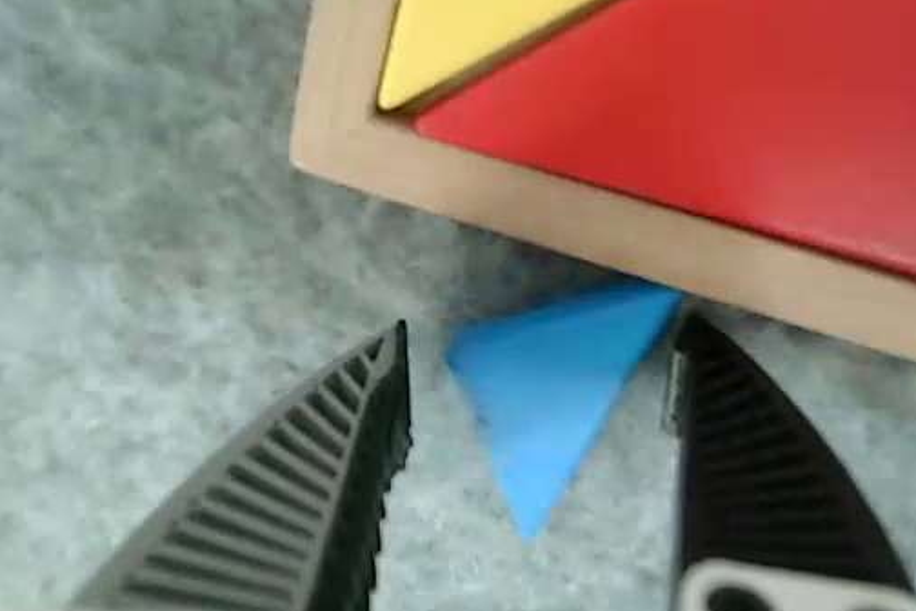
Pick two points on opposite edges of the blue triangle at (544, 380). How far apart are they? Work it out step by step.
Physical size ≈ 2.4 cm
Opposite edges: (464, 331), (605, 417)
Size in pixels = sqrt((605 - 464)^2 + (417 - 331)^2) = 165 px
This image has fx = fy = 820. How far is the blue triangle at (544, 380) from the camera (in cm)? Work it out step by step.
Depth = focal length * physical size / size in pixels = 820 * 2.4 / 165 = 11.9 cm
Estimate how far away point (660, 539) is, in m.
0.137
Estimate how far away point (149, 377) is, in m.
0.142
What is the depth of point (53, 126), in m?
0.127
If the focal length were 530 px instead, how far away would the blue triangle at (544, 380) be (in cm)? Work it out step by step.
Depth = focal length * physical size / size in pixels = 530 * 2.4 / 165 = 7.7 cm
